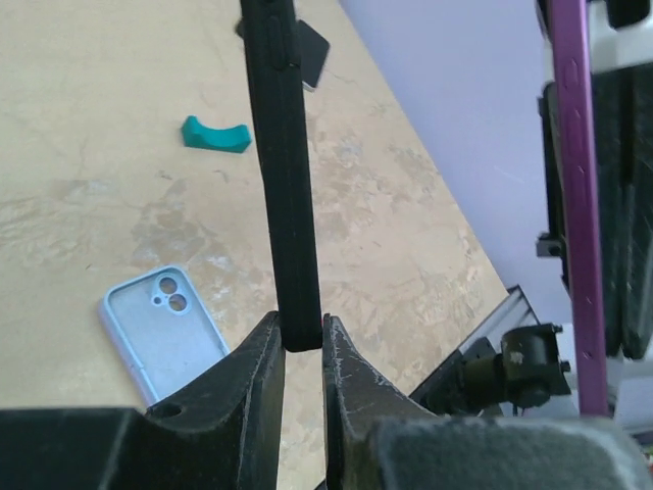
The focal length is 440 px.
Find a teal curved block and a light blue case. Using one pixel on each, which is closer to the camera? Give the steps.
Teal curved block: at (229, 140), depth ≈ 51.1 cm
Light blue case: at (165, 336), depth ≈ 36.9 cm
Comparison: 36.9 < 51.1
Closer: light blue case
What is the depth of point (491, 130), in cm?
78.2
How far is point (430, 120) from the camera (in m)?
0.850
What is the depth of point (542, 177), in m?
0.750
